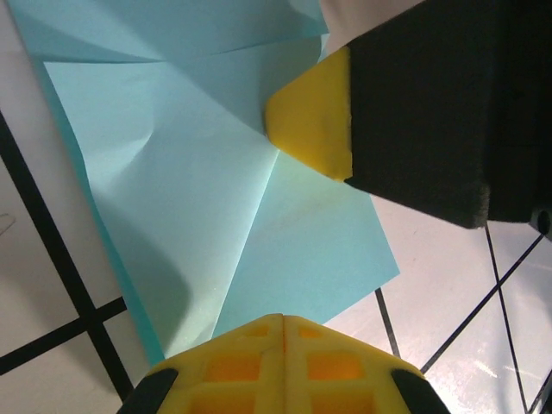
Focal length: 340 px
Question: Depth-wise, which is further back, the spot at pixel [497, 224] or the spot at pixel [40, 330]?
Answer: The spot at pixel [497, 224].

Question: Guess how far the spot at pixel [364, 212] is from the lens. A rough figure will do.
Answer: About 14 cm.

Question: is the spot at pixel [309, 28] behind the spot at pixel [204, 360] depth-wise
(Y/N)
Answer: Y.

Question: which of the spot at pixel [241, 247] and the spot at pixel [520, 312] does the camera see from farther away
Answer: The spot at pixel [520, 312].

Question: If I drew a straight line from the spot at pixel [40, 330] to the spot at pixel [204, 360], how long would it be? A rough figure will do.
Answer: About 4 cm.

